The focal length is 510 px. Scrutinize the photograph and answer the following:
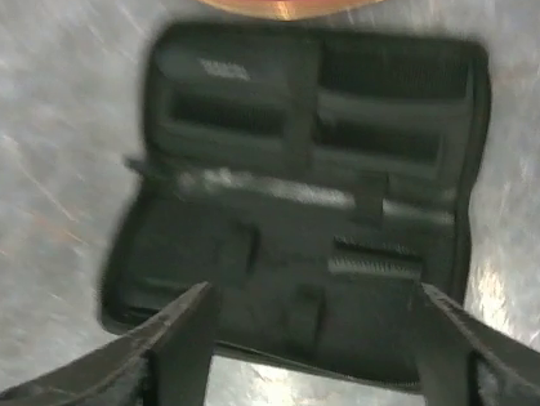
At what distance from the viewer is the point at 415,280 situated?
11.18 inches

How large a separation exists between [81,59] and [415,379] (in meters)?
0.31

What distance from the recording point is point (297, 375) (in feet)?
1.06

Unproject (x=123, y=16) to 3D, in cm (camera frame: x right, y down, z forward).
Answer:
(-10.3, -13.2, 37.3)

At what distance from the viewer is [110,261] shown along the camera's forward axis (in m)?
0.34

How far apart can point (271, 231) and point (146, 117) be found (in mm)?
119

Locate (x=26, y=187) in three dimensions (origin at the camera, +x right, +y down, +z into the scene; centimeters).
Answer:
(-17.8, -1.1, 39.0)

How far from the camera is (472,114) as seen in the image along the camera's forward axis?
0.29 m

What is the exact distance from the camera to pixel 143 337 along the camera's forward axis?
104 millimetres

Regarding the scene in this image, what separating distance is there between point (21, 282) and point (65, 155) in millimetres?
100

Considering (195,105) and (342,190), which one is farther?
(195,105)

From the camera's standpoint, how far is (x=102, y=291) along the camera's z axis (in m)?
0.33

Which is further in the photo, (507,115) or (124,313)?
(124,313)

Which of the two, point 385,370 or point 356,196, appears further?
point 356,196

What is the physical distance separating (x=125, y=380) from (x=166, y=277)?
0.24 m

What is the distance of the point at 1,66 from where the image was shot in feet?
1.31

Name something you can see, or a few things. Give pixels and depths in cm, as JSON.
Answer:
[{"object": "case", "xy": [311, 174], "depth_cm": 31.8}, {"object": "toothed black comb", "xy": [373, 263], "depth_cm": 29.3}, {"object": "long dark strip", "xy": [279, 188], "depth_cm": 32.3}]

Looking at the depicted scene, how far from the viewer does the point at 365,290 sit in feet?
0.95
